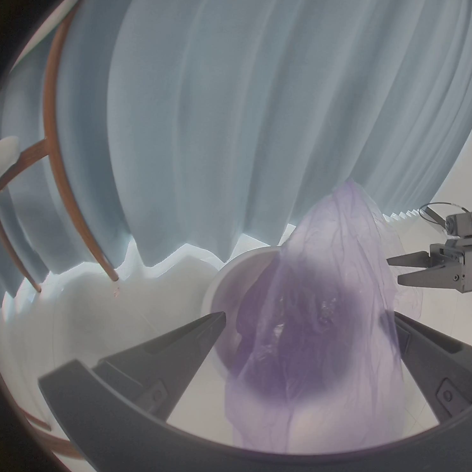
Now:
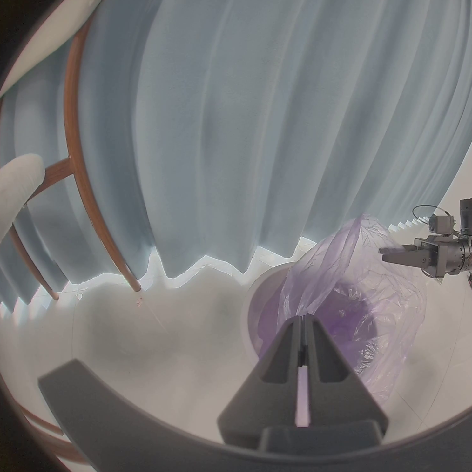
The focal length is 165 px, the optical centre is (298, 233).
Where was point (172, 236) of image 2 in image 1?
[147, 221]
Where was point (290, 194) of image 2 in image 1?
[275, 176]
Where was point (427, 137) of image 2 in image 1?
[423, 124]
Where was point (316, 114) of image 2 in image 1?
[303, 88]
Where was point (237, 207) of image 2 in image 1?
[214, 188]
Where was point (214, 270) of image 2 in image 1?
[195, 259]
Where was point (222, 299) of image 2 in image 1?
[202, 290]
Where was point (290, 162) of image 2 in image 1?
[274, 140]
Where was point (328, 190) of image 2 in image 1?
[317, 174]
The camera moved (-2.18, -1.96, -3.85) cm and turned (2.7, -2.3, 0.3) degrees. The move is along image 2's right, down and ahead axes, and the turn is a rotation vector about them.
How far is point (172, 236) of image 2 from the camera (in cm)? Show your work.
Same point in image 1: (147, 221)
Lens distortion: too large to triangulate
Depth by eye ≈ 35.1 cm
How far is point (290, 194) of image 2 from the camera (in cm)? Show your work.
Same point in image 1: (275, 176)
Lens distortion: small
Without the rotation = (275, 176) rotated by (-2.7, 2.3, -0.3) degrees = (282, 185)
Shift in y = 185 - 194 = -9 px, too small to triangulate
Depth by eye ≈ 47.3 cm
